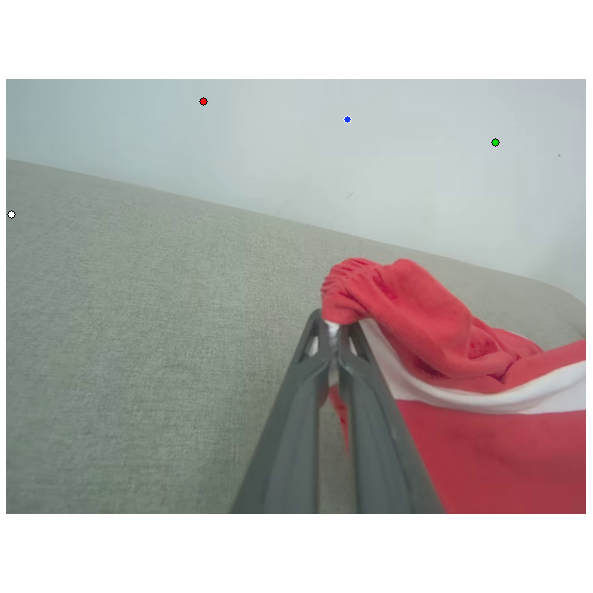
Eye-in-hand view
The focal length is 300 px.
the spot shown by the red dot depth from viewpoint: 46.2 cm
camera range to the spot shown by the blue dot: 48.8 cm
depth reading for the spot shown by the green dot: 52.1 cm
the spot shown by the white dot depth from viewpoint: 25.0 cm
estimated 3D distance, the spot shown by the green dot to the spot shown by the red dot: 51.7 cm
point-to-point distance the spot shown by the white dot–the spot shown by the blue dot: 45.6 cm
